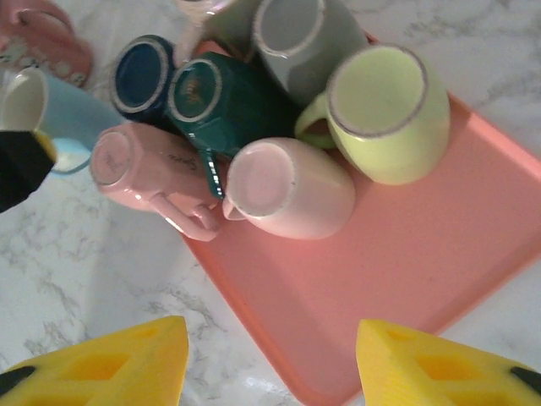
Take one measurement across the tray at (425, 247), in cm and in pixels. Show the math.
Real size ≈ 27.0 cm
Edge pixels: (249, 332), (517, 145)
Size in pixels = √((517 - 249)² + (332 - 145)²) = 327 px
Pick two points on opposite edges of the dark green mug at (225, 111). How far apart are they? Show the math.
Real size ≈ 7.8 cm
Edge pixels: (191, 142), (266, 75)
Size in pixels = √((266 - 191)² + (142 - 75)²) = 101 px
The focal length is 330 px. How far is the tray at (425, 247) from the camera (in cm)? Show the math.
Depth = focal length · real size / size in pixels = 330 · 27.0 / 327 = 27.2 cm
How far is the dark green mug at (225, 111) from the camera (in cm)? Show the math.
Depth = focal length · real size / size in pixels = 330 · 7.8 / 101 = 25.5 cm
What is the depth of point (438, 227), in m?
0.263
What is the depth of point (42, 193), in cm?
50.2
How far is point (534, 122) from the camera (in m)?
0.244
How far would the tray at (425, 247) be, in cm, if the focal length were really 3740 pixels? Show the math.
Depth = focal length · real size / size in pixels = 3740 · 27.0 / 327 = 308.8 cm
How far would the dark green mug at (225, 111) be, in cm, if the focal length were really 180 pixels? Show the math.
Depth = focal length · real size / size in pixels = 180 · 7.8 / 101 = 13.9 cm
